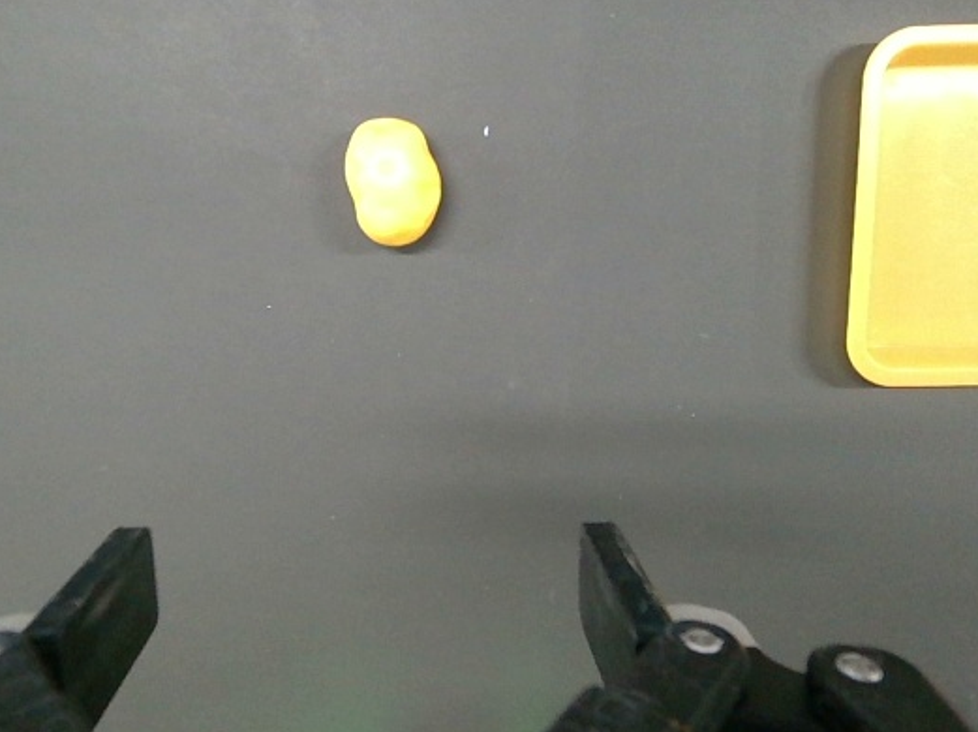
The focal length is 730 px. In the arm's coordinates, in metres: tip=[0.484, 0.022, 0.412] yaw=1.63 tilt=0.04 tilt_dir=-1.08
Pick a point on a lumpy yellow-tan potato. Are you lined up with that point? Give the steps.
Lumpy yellow-tan potato: at (395, 181)
Where the gripper would land: (422, 319)
Gap right in the picture ≈ -0.017 m
Gap up in the picture ≈ 0.107 m
Picture right, in the arm's axes = (cos(yaw), sin(yaw)) = (cos(1.63), sin(1.63)) = (-0.059, 0.998)
Picture up, in the arm's axes = (-sin(yaw), cos(yaw)) = (-0.998, -0.059)
Move = gap right * picture right + gap up * picture up = -0.017 * (-0.059, 0.998) + 0.107 * (-0.998, -0.059) = (-0.106, -0.023) m
Goal = tip + move = (0.484, 0.022) + (-0.106, -0.023) = (0.378, -0.001) m
Length of the move = sqrt((-0.106)^2 + (-0.023)^2) = 0.108 m
Lined up (within 0.02 m)? 0.108 >= 0.02, so no
